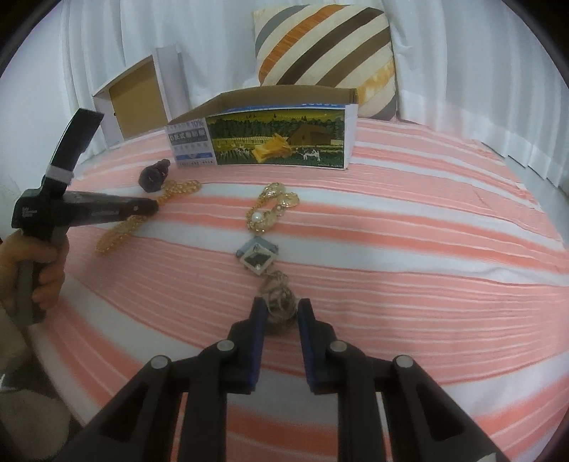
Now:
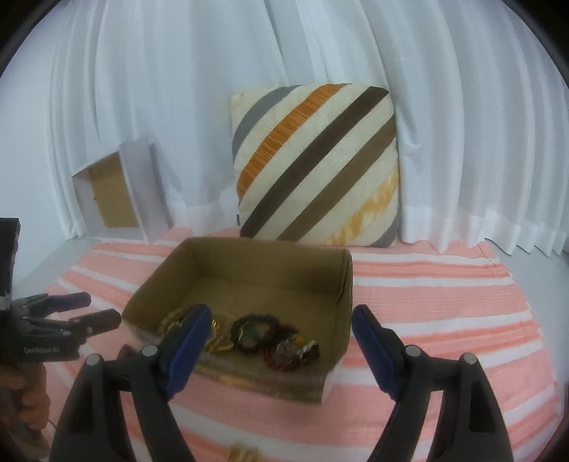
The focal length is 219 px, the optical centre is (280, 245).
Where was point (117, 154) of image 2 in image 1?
[150, 57]
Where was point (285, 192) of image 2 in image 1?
[301, 70]
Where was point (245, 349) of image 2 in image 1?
hidden
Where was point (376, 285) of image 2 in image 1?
[380, 131]
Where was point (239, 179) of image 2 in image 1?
[262, 66]
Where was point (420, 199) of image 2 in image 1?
[414, 88]
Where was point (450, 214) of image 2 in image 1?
[440, 100]
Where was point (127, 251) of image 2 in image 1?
[152, 139]
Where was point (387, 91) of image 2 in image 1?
[382, 11]
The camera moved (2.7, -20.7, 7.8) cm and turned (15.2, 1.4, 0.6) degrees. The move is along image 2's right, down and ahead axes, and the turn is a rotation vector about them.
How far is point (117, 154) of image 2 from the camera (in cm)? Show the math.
Same point in image 1: (150, 57)
Lens distortion: too large to triangulate
Depth ≈ 44.3 cm
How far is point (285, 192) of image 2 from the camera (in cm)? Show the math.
Same point in image 1: (301, 70)
Lens distortion: too large to triangulate
Depth ≈ 44.4 cm
